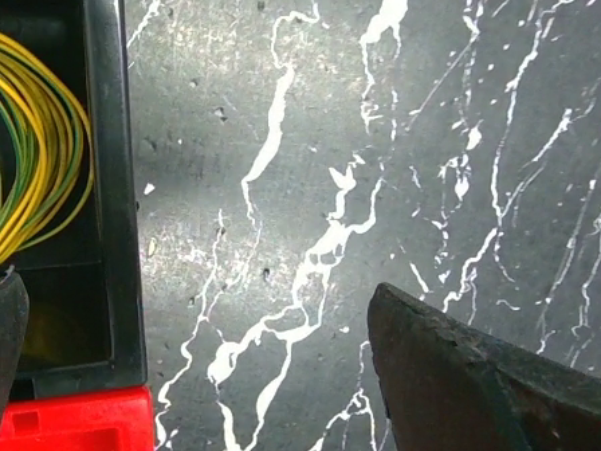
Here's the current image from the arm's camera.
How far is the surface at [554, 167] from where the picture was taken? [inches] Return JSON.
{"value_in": 11.3}
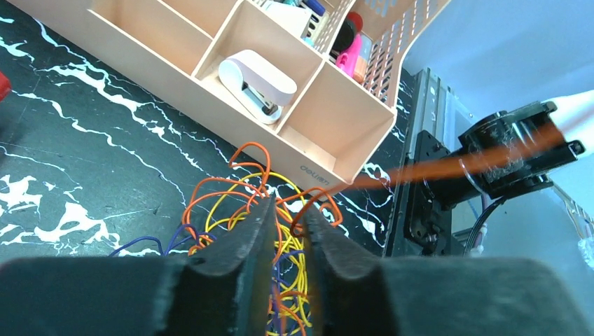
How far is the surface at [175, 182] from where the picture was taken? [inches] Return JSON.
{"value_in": 9.2}
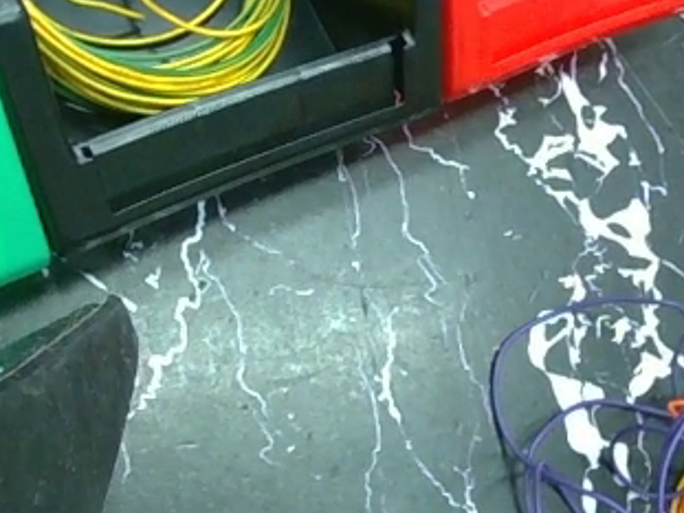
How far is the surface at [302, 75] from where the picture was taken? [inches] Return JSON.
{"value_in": 10.3}
